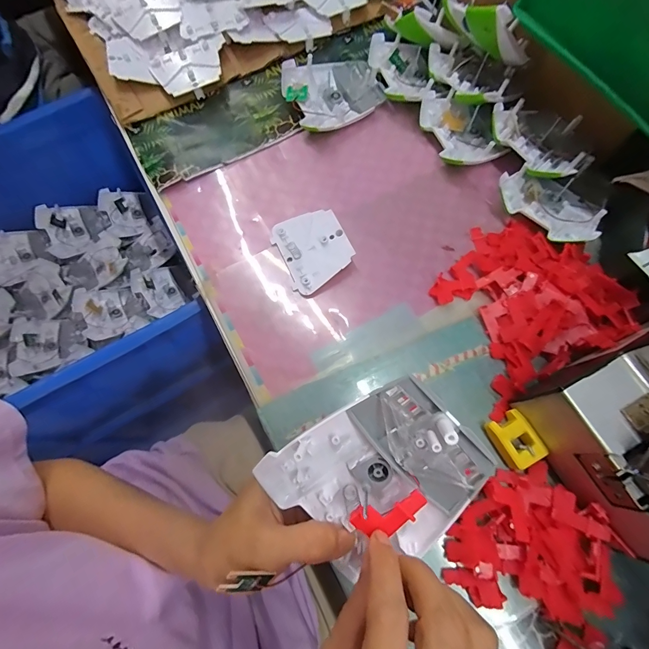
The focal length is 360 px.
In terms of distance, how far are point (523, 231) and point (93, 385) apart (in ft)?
1.73

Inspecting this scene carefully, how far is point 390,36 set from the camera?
0.43m

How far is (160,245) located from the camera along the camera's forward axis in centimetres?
65.2

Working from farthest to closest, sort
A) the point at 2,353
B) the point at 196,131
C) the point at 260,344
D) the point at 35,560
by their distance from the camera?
the point at 2,353 > the point at 196,131 > the point at 260,344 > the point at 35,560

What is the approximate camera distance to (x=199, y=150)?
0.40 meters

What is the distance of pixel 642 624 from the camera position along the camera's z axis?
25.9cm

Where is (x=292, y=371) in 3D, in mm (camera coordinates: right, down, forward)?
(-29, 43, 326)

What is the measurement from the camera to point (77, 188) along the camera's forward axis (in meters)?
0.63

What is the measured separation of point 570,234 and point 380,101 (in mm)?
249

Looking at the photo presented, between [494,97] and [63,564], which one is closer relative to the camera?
[63,564]

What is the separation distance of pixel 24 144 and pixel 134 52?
252 millimetres

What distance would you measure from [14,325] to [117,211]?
0.26m

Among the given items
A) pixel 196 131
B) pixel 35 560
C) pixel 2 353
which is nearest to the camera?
pixel 35 560

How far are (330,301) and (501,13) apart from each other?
29.5 centimetres

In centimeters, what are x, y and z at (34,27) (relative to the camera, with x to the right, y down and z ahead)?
(-57.0, -58.4, 70.3)

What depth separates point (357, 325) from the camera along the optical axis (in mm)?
336

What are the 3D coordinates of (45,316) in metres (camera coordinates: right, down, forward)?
(-0.466, -0.014, 0.597)

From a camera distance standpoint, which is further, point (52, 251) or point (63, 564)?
point (52, 251)

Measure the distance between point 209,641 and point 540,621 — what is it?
0.24 meters

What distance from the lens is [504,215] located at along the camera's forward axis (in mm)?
367

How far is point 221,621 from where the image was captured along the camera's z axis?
28.8cm

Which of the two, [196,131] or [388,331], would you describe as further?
[196,131]

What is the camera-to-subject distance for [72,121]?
0.54 meters
